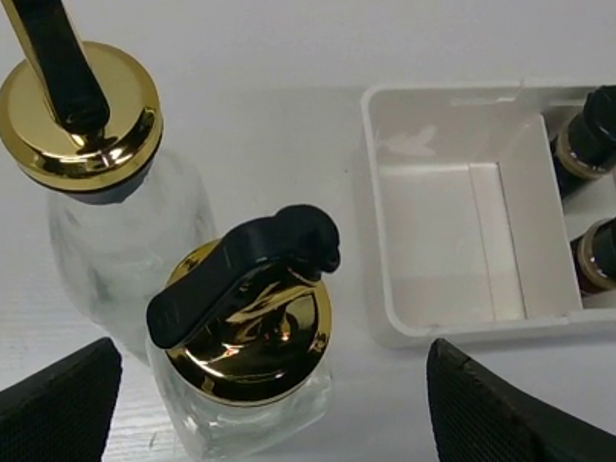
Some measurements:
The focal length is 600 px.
Input: what depth is the tray @ (477,326) at
Output: 30.2 centimetres
Input: What's the z-distance of the point at (245,16) from the camera?
Output: 45.8 centimetres
Input: Range to the point at (49,302)?
Output: 36.9 centimetres
Input: How much distance separates the camera from the point at (211,132)?
Output: 42.2 centimetres
